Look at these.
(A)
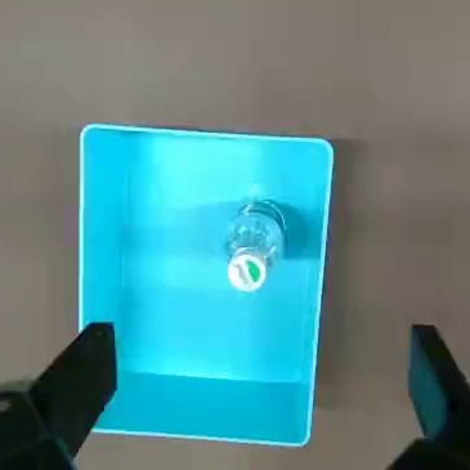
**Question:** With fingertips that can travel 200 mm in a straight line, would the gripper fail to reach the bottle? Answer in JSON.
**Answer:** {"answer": true}

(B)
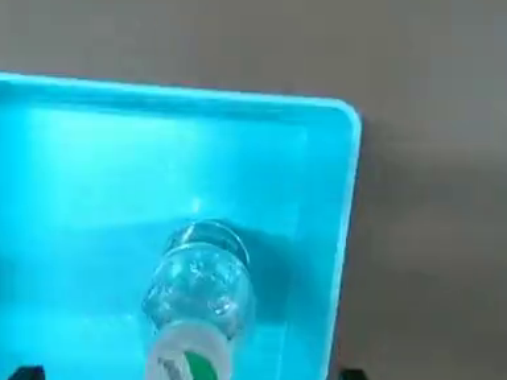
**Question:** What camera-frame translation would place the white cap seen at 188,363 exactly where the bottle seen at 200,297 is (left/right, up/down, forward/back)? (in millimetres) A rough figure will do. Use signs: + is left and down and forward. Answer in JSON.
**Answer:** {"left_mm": -2, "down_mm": -15, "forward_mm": 51}

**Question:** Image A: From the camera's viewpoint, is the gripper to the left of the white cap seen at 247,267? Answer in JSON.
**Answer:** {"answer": false}

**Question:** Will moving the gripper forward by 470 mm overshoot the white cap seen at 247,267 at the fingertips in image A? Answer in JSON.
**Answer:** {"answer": true}

